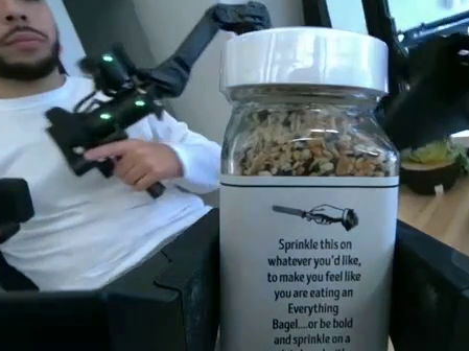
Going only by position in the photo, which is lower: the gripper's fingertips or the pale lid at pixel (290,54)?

the gripper's fingertips

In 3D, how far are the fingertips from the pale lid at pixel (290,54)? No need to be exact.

6 cm

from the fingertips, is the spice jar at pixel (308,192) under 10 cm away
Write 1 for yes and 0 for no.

1

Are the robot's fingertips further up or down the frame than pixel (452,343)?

up

